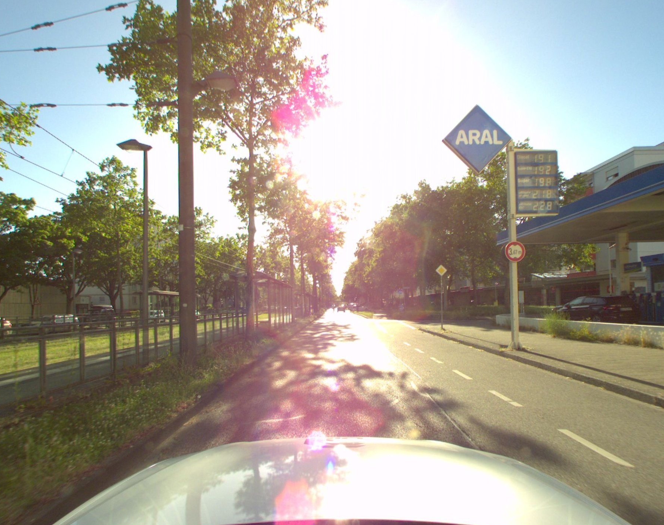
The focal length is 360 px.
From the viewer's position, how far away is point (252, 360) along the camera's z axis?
29.8 feet

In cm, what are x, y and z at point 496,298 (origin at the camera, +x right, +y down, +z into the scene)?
(3307, 724, 7259)

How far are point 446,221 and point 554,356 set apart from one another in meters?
30.8

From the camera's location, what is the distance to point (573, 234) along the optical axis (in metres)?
19.4

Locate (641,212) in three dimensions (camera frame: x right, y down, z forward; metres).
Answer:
(12.37, -1.92, 14.80)

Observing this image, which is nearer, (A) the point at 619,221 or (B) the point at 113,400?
(B) the point at 113,400

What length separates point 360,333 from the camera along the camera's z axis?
18.5m

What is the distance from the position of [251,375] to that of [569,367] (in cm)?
676

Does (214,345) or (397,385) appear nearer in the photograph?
(397,385)

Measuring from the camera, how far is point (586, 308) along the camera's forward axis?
54.3 feet

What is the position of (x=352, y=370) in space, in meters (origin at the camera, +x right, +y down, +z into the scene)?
(0.46, 2.49, 8.14)

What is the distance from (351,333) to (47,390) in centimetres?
1494

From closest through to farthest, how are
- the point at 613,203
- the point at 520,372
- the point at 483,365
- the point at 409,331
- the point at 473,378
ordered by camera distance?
the point at 473,378, the point at 520,372, the point at 483,365, the point at 613,203, the point at 409,331

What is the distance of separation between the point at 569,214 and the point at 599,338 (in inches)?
239

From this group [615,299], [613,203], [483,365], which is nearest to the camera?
[483,365]

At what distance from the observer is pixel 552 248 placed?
124 ft

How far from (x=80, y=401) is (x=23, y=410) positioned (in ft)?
2.27

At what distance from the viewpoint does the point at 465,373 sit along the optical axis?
7614mm

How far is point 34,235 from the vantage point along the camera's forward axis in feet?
104

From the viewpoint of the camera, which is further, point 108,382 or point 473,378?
point 473,378

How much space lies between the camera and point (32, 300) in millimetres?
42549

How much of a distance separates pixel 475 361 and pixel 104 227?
24869mm

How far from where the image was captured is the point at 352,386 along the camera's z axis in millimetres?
6652
